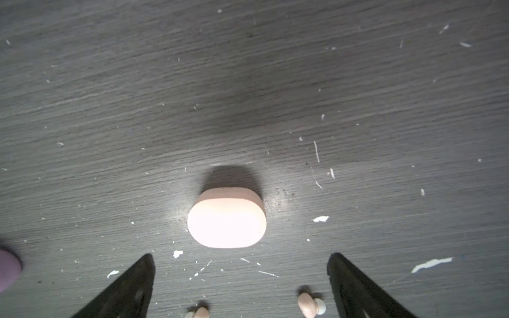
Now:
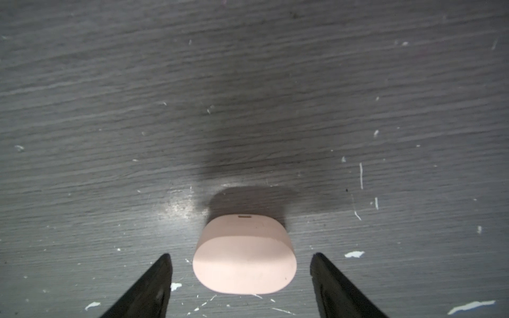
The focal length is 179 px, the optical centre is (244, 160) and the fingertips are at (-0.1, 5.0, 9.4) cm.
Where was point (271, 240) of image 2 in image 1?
[244, 200]
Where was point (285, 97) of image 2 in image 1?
[250, 94]
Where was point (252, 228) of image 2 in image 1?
[231, 193]
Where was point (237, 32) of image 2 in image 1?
[211, 50]
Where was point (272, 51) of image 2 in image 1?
[237, 61]
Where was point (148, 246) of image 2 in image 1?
[155, 218]
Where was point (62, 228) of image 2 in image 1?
[90, 207]
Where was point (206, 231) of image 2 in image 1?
[197, 200]
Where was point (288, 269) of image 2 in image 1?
[260, 225]
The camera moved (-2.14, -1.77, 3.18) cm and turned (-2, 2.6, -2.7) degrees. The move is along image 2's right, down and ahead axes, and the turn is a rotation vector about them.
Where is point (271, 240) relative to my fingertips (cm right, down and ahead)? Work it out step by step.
Match in image 1: (244, 200)
Lens distortion: small
Corrected for the turn = (244, 200) rotated by (2, -2.6, 2.7) degrees = (234, 193)
Disparity in y = 193 − 240 = -47 px
Pixels from centre = 193 − 160 = 33 px
Depth = (focal length × move down − pixels from centre × move ahead) ÷ disparity = (179 × (-1.77) − 33 × 3.18) ÷ (-47) = (-316.83 − 104.94) ÷ (-47) = -421.77 ÷ (-47) = 9.0 cm
Right of the camera ≈ 1.3 cm
Down from the camera ≈ 3.8 cm
Offset = (right, down, depth) − fingertips = (1.3, 3.8, 9.0) − (-0.1, 5.0, 9.4) = (1.4, -1.2, -0.4) cm
Between the fingers? maybe
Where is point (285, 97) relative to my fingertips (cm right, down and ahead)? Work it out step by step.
Match in image 1: (250, 94)
Lens distortion: small
Corrected for the turn = (250, 94) rotated by (2, -2.6, 2.7) degrees = (245, 87)
Disparity in x = 245 − 285 = -40 px
Pixels from centre = 245 − 244 = 1 px
Depth = (focal length × move right − pixels from centre × move ahead) ÷ disparity = (179 × (-2.14) − 1 × 3.18) ÷ (-40) = (-383.06 − 3.18) ÷ (-40) = -386.24 ÷ (-40) = 9.7 cm
Right of the camera ≈ 2.2 cm
Down from the camera ≈ -3.2 cm
Offset = (right, down, depth) − fingertips = (2.2, -3.2, 9.7) − (-0.1, 5.0, 9.4) = (2.3, -8.2, 0.3) cm
Between the fingers? no
